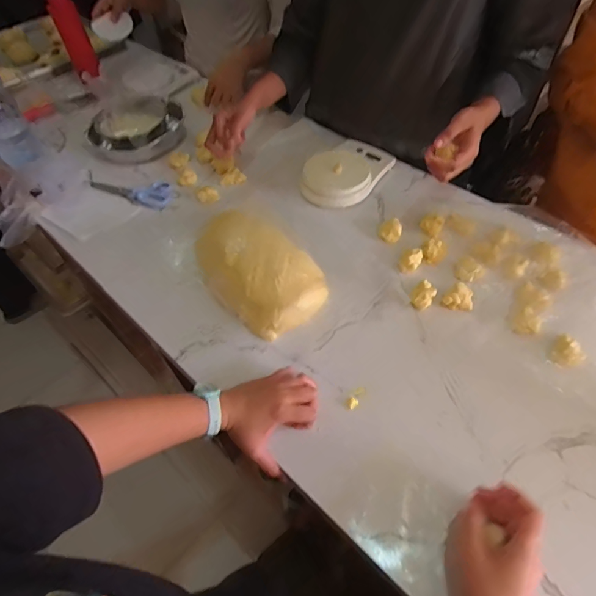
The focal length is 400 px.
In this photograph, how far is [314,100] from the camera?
34.93 inches

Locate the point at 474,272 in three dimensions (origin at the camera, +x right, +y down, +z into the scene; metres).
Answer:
(0.274, -0.040, 0.620)

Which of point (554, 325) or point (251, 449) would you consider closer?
point (251, 449)

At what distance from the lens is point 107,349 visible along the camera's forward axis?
1.740 metres

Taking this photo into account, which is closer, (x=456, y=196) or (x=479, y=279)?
(x=479, y=279)

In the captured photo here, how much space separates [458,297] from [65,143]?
3.015 feet

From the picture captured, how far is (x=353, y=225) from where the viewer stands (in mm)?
713

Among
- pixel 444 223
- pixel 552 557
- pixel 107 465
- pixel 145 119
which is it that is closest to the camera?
pixel 107 465

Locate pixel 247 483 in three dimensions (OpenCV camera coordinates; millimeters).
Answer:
(-146, 531, 1141)

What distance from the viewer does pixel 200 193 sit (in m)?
0.779

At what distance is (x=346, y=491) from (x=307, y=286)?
0.904ft

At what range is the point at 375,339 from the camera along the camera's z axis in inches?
22.55

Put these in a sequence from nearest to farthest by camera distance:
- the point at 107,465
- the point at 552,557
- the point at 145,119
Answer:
the point at 107,465 → the point at 552,557 → the point at 145,119

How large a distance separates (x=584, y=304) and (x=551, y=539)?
311 mm

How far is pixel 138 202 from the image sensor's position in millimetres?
777

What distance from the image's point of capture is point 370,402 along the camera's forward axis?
0.529 meters

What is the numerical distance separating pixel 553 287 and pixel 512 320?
8.1cm

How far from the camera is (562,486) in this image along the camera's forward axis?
0.455m

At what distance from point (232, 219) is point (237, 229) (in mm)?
30

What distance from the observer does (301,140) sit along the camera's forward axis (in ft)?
2.865

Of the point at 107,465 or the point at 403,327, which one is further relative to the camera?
the point at 403,327

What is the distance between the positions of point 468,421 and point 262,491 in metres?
0.799

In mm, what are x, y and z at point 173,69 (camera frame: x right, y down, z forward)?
(-341, -625, 1093)
